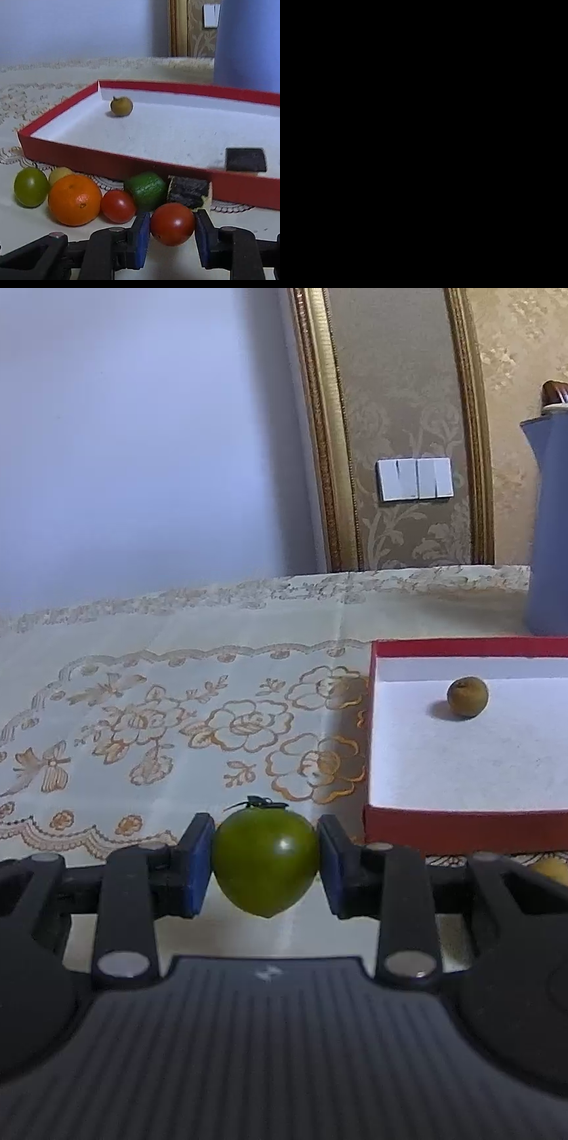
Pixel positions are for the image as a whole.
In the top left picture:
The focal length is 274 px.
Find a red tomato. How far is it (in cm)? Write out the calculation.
Pixel: (173, 224)
Edges: (172, 202), (172, 246)
Apparent span = 246 − 202 = 44 px
Real span ≈ 2.2 cm
Distance = focal length × real span / apparent span = 274 × 2.2 / 44 = 13.7 cm
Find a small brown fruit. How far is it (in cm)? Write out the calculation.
Pixel: (122, 106)
Edges: (109, 106), (133, 106)
Apparent span = 133 − 109 = 24 px
Real span ≈ 3.3 cm
Distance = focal length × real span / apparent span = 274 × 3.3 / 24 = 37.7 cm
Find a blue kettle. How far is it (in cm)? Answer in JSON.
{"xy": [266, 25], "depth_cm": 35.5}
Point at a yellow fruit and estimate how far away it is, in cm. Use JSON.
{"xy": [60, 174], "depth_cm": 22.7}
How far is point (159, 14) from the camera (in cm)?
102.9
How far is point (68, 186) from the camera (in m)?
0.20
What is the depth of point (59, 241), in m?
0.08
